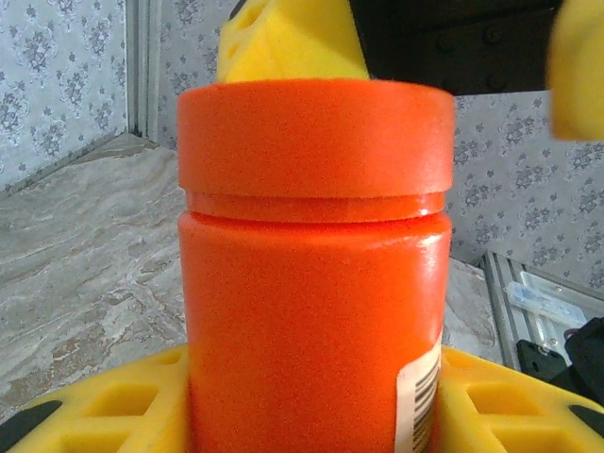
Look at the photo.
Which is closer to the camera if you compare point x=126, y=156 and point x=497, y=31? Answer in JSON.
Answer: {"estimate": "point x=497, y=31"}
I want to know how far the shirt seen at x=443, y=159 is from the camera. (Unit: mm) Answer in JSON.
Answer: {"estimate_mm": null}
